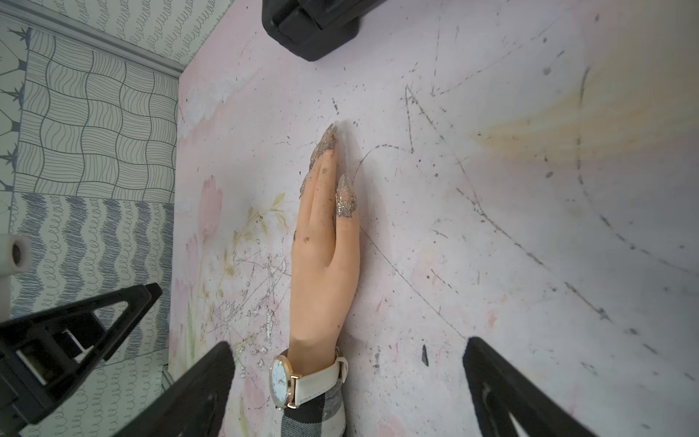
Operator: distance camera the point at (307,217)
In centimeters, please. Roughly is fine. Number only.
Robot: 20
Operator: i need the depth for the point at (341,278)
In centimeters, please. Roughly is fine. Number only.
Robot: 18
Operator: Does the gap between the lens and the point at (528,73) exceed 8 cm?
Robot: yes
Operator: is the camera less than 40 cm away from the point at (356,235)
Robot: yes
